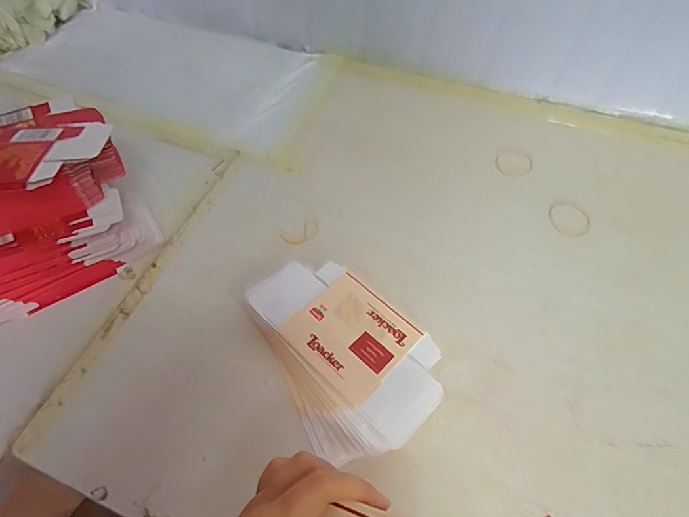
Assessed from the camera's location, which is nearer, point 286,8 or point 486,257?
point 486,257

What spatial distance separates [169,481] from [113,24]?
0.78 m

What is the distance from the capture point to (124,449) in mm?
354

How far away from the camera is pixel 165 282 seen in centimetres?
44.6

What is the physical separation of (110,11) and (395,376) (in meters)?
0.83

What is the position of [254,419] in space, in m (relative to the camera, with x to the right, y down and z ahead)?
(-0.083, 0.149, 0.371)

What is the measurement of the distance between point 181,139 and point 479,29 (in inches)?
17.97

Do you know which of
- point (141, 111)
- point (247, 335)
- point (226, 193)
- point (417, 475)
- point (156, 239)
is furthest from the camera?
point (141, 111)

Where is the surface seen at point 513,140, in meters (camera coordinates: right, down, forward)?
(0.234, -0.163, 0.590)

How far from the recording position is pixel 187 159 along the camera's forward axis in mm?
549

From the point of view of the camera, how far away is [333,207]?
0.52 meters

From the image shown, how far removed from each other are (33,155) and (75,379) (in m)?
0.22

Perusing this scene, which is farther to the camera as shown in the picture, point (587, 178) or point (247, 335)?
point (587, 178)

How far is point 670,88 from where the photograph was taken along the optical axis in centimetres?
58.9

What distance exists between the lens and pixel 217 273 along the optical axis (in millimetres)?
450

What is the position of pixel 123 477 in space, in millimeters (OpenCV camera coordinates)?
(-191, 189, 341)

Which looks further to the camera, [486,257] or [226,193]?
[226,193]

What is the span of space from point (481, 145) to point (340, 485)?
0.50 m

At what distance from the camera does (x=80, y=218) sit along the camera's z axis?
420mm

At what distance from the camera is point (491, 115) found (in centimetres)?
62.0

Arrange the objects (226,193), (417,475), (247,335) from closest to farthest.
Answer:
1. (417,475)
2. (247,335)
3. (226,193)

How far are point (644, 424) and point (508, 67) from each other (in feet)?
1.63

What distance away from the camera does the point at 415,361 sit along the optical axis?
37.9 centimetres
